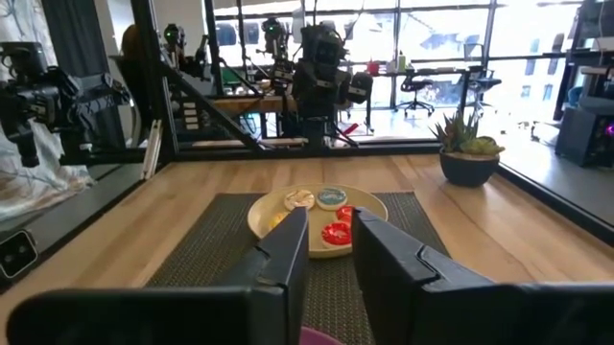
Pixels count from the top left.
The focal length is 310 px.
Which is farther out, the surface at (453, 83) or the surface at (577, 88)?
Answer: Of the surface at (453, 83) and the surface at (577, 88), the more remote from the camera is the surface at (453, 83).
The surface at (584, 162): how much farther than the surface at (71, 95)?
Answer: Compared with the surface at (71, 95), the surface at (584, 162) is farther from the lens by 6.2ft.
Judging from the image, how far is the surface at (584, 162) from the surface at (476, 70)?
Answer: A string stretched from the surface at (584, 162) to the surface at (476, 70) would measure 5.5ft.
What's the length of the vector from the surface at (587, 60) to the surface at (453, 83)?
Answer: In the real scene, the surface at (587, 60) and the surface at (453, 83) are separated by 4.2ft, point to point.
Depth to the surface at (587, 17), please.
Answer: The scene depth at the surface at (587, 17) is 9.9ft.
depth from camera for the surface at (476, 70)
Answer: The surface at (476, 70) has a depth from the camera of 12.5ft.
